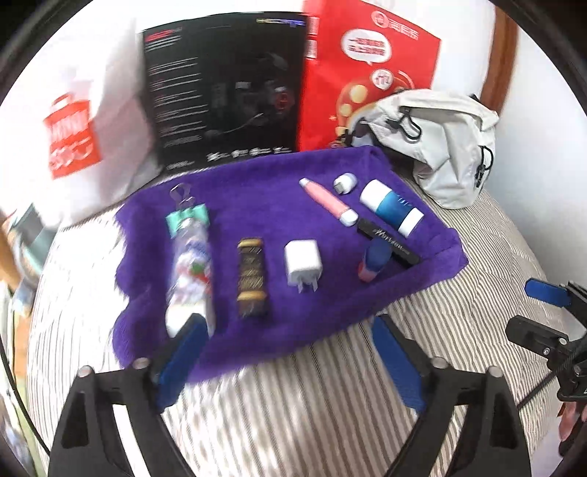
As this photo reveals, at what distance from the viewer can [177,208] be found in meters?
0.239

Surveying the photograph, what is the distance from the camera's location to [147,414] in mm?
47

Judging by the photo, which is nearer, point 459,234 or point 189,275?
point 189,275

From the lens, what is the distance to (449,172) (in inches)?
9.68

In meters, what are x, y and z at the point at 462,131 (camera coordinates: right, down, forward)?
(0.223, -0.160, 0.195)

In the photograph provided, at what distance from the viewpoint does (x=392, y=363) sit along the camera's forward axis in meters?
0.083

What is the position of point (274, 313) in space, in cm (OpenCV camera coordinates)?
(-1.3, 4.8, 17.8)

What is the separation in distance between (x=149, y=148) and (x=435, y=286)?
15.93 inches

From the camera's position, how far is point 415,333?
6.88 inches

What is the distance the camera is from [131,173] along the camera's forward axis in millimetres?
239

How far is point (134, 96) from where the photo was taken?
0.173 m

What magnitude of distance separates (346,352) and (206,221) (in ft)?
0.601

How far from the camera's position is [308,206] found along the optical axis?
256 millimetres

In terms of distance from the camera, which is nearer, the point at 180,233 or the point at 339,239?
the point at 180,233

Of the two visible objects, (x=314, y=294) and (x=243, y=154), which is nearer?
(x=314, y=294)

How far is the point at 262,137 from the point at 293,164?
0.228 ft

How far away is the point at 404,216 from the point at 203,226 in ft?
0.682
